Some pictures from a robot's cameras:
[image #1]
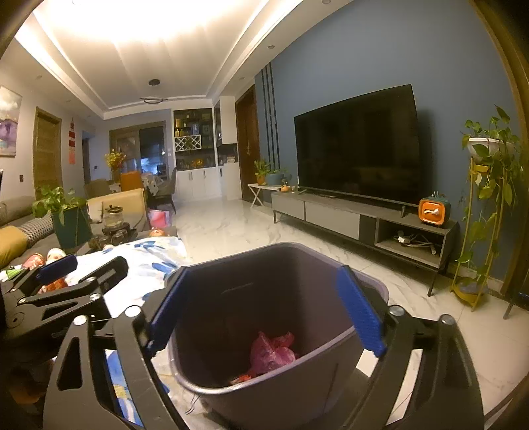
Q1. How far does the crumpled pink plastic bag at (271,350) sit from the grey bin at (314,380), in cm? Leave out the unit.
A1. 19.0

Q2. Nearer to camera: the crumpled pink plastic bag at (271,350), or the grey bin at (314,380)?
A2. grey bin

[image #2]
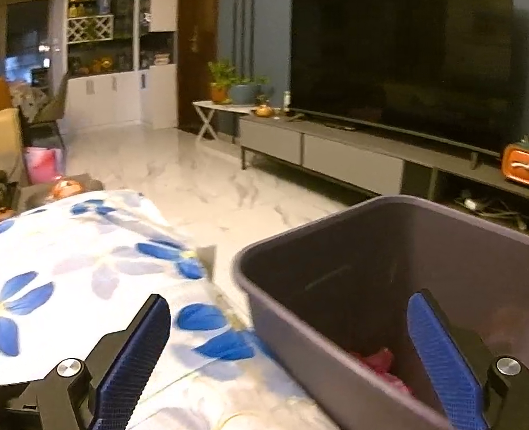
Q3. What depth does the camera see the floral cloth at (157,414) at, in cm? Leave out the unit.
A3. 15.5

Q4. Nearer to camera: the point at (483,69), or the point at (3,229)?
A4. point at (3,229)

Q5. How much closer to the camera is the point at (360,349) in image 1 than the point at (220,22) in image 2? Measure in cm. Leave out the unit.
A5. 289.2

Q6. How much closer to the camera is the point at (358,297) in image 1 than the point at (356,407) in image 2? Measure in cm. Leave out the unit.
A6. 7.9

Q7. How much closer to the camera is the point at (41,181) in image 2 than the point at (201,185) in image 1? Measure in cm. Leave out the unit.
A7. 315.6

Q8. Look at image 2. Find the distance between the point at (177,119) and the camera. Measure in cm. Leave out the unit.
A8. 440.3

